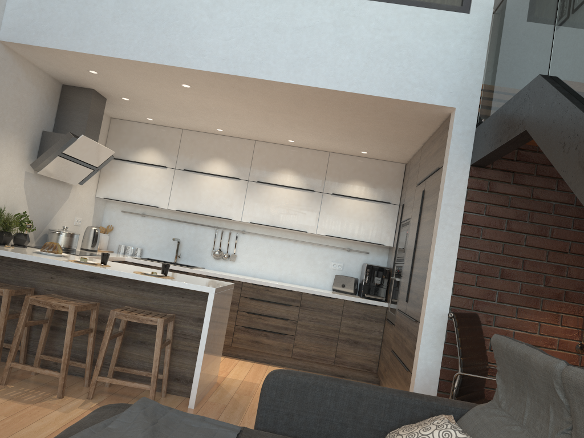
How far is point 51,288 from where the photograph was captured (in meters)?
3.88

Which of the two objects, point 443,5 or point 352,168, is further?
point 352,168

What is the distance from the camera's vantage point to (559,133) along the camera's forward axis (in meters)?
2.20

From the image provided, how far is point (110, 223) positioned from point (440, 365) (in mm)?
4288

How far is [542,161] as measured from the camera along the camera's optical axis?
3.54 metres

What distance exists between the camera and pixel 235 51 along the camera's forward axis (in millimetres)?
3725

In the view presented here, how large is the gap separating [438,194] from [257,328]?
8.39 ft

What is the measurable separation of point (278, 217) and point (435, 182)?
87.5 inches

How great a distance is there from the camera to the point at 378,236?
562cm

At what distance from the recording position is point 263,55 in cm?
371

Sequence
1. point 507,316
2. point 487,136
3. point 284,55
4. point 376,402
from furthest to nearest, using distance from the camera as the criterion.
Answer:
point 284,55 > point 507,316 > point 487,136 > point 376,402

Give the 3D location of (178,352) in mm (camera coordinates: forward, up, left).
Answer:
(3787, -997, 852)

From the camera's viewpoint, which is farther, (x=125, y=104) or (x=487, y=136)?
(x=125, y=104)

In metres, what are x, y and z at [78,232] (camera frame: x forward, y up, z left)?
(5.58, -0.15, 2.36)

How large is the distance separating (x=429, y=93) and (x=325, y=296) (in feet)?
8.18

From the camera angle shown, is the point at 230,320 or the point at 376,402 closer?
the point at 376,402

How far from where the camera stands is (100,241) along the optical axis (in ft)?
19.5

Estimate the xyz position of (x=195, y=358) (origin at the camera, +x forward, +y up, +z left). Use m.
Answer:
(3.78, -1.04, 0.72)

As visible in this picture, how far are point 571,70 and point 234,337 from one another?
13.4 feet

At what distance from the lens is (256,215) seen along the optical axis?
572 centimetres

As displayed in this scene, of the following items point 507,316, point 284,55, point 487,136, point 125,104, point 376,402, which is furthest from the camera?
point 125,104

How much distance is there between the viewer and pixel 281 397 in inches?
87.5

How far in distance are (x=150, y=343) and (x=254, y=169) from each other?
255cm
